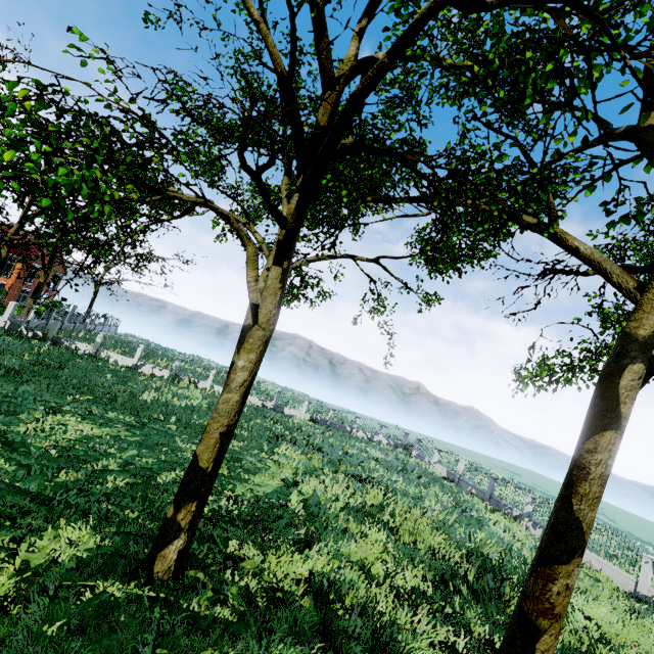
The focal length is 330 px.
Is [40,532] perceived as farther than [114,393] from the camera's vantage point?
No

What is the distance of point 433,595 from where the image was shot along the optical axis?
959cm

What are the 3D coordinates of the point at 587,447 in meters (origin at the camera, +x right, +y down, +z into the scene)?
(5.97, 2.76, 7.51)

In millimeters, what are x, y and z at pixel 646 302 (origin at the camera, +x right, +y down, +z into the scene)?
(7568, -569, 7750)

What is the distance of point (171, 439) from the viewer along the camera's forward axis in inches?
598

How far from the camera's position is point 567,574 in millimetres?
7176

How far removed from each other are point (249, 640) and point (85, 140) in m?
9.79

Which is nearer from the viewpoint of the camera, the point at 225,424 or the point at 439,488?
the point at 225,424

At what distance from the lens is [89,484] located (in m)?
9.29

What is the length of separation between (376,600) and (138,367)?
89.2 ft

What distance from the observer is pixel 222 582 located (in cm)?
753

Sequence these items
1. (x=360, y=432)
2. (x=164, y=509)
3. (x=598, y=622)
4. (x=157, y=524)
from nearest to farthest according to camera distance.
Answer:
(x=157, y=524) < (x=164, y=509) < (x=598, y=622) < (x=360, y=432)

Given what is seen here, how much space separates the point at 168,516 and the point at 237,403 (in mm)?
2847

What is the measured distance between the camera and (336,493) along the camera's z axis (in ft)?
49.9

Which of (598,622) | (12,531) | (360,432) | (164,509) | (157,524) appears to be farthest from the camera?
(360,432)

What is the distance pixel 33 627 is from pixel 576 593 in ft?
63.7

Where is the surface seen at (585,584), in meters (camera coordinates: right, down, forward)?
(12.27, 12.22, 15.55)

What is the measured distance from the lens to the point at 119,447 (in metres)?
12.6

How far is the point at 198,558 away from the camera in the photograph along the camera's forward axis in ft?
26.3

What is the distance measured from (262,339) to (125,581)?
568 cm

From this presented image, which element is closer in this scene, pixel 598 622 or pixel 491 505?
pixel 598 622

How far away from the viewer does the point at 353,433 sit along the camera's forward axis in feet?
111

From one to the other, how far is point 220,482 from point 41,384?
11.3m
